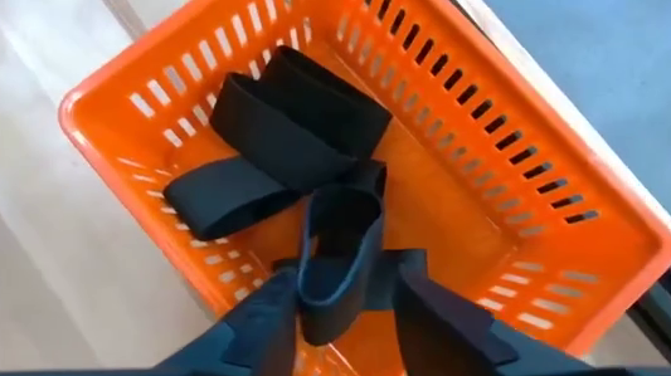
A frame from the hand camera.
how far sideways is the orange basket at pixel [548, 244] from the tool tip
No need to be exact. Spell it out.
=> right by eight centimetres
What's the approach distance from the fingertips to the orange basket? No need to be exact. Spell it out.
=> four centimetres
